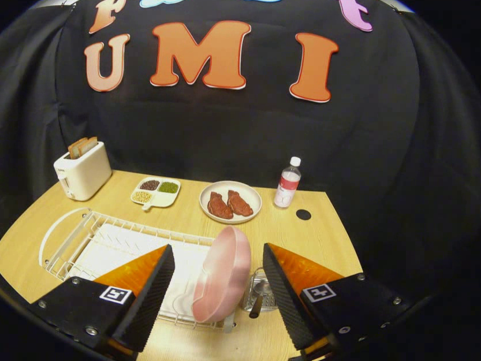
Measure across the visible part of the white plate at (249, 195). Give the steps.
Actual span ~ 18.7 cm
Edge pixels: (200, 202), (261, 202)
Span in the image = 261 - 200 = 61 px
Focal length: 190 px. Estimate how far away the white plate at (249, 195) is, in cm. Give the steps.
Depth = focal length * actual span / span in the image = 190 * 18.7 / 61 = 58.2 cm
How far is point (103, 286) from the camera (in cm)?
6.6
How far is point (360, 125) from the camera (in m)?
0.523
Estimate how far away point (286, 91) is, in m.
0.520
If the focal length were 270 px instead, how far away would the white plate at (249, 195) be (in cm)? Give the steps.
Depth = focal length * actual span / span in the image = 270 * 18.7 / 61 = 82.8 cm
